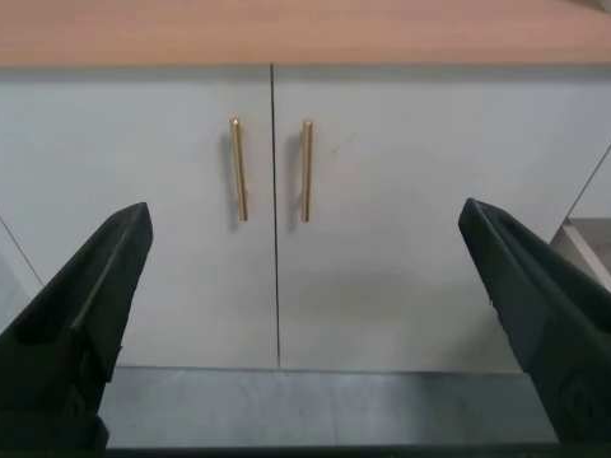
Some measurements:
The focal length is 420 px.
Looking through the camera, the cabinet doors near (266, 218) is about 60.3 cm away.
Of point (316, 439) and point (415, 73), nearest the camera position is point (415, 73).
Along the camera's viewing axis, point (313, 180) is 55.6 cm out.
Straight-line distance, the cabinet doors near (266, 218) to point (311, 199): 7.3 cm.
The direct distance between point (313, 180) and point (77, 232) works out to 37.1 cm.
